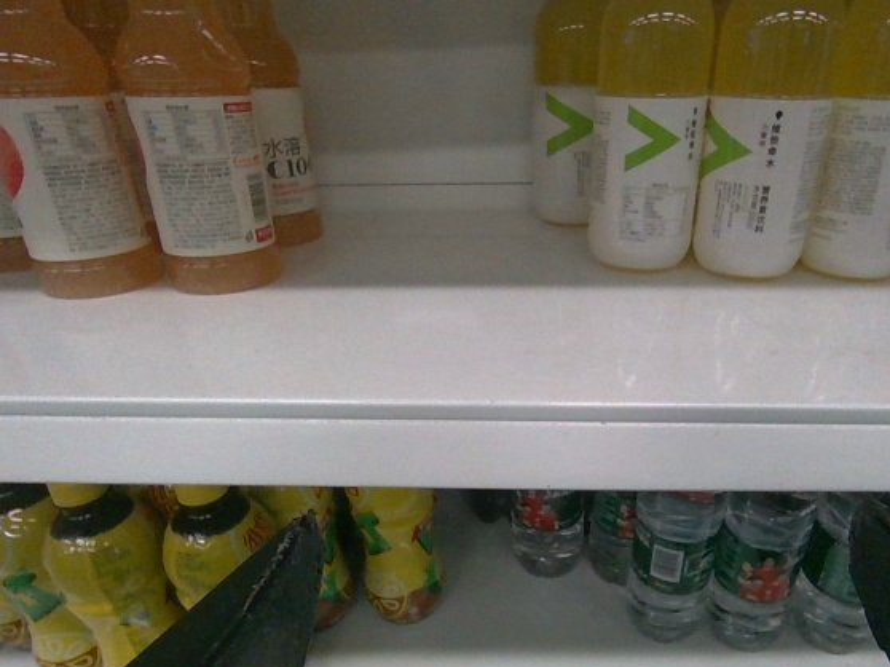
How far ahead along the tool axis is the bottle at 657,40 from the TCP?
About 0.316 m
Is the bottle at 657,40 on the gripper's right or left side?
Right
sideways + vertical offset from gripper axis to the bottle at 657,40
Right by 0.066 m, up by 0.062 m
